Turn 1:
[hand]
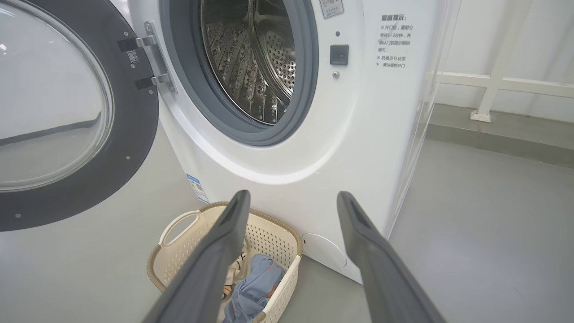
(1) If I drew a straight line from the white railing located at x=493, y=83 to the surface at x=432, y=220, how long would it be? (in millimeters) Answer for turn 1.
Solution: about 675 mm
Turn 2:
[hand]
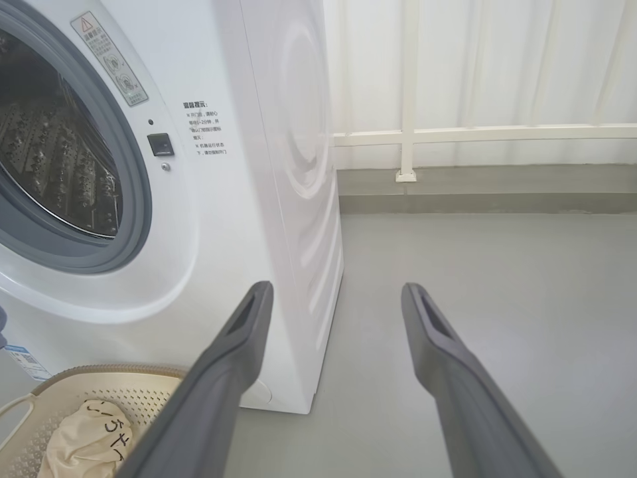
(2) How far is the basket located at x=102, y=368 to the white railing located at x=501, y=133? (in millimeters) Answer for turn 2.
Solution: about 1244 mm
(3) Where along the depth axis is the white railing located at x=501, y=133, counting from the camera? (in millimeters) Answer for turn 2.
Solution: about 1085 mm
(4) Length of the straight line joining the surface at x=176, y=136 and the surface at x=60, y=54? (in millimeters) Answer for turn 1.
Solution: about 264 mm
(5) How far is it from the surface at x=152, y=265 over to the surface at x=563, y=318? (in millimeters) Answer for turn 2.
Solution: about 782 mm
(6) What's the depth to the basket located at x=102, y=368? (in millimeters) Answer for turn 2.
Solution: about 511 mm
